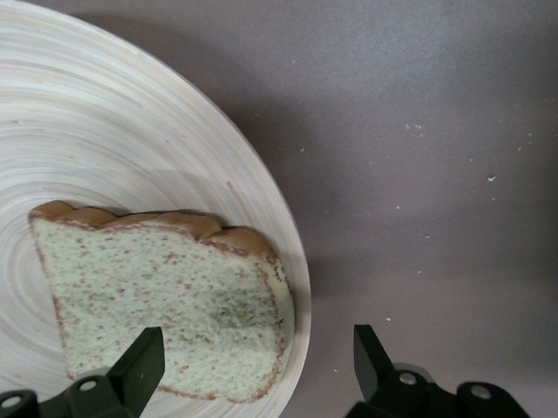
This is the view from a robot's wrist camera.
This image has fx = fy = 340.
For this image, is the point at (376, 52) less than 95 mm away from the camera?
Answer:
No.
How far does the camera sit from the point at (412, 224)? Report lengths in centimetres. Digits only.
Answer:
20.1
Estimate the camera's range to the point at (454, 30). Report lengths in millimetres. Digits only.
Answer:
167
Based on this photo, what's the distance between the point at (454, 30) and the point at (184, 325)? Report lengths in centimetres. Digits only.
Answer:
20.8
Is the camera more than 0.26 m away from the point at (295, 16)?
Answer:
No.
